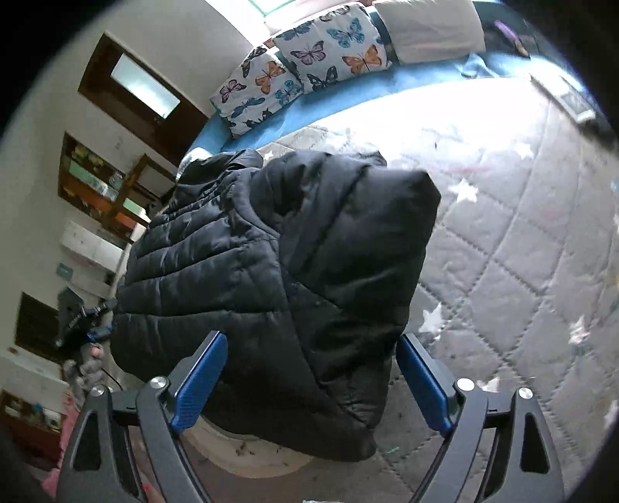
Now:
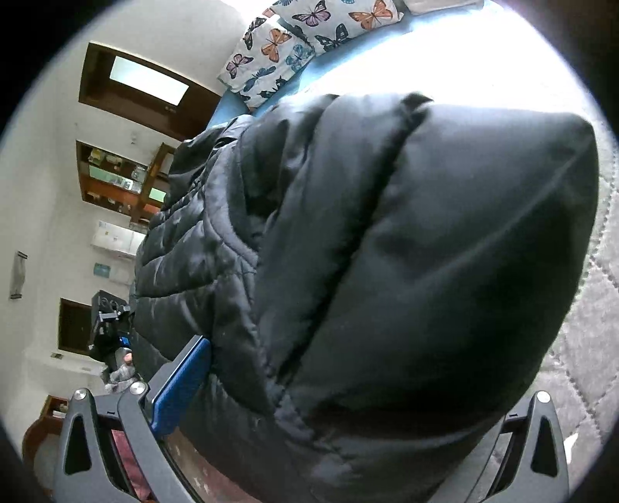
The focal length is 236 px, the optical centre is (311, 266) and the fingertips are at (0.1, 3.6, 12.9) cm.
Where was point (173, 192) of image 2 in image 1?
[181, 198]
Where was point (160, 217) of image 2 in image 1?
[163, 218]
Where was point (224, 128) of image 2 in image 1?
[233, 155]
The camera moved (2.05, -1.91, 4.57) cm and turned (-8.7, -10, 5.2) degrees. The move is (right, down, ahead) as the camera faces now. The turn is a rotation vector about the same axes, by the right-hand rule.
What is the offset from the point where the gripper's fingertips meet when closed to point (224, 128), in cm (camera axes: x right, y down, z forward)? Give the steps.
Match in image 1: (233, 155)
Lens distortion: too large to triangulate
Depth by eye ~ 19.9 cm
Right of the camera ~ -8.9 cm
Down from the camera ~ -14.2 cm
From the fingertips = (right, down, depth) - fingertips = (-8.9, -14.2, 19.9) - (0.1, 3.6, 12.9) = (-9.0, -17.8, 7.0) cm
Is that point where the fingertips would close? no
